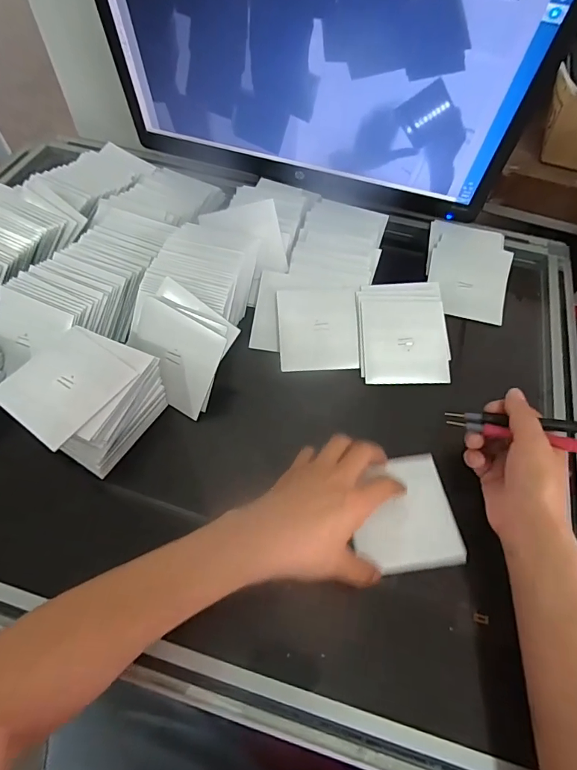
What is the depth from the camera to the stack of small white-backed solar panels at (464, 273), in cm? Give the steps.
Edge pixels: (474, 227), (459, 317)
Physical span across the line of sight ~ 11.3 cm
Span in pixels = sqrt((474 - 459)**2 + (317 - 227)**2) = 91 px
Focal length ~ 440 px
Distance from the camera = focal length * physical span / span in pixels = 440 * 11.3 / 91 = 54.6 cm
